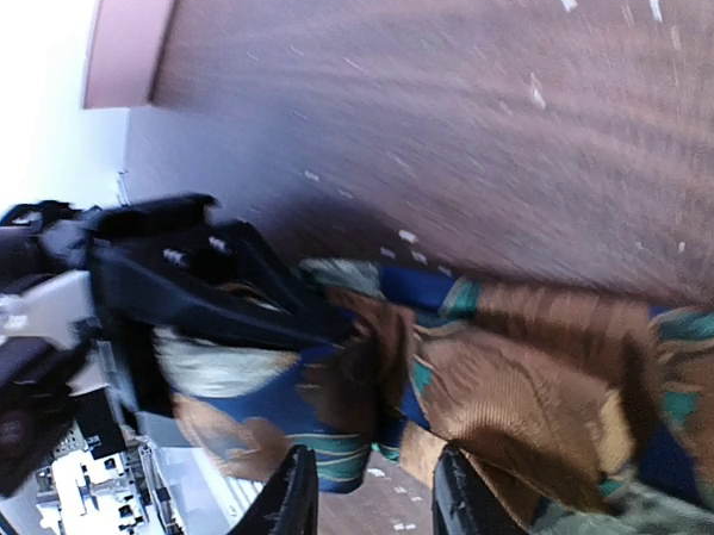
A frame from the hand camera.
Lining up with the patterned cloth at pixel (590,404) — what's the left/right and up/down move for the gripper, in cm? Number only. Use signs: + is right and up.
(4.4, 3.0)
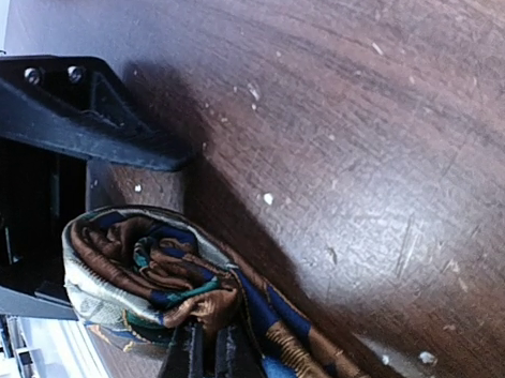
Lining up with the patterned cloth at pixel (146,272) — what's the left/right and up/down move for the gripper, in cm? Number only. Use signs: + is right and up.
(-1.7, 1.7)
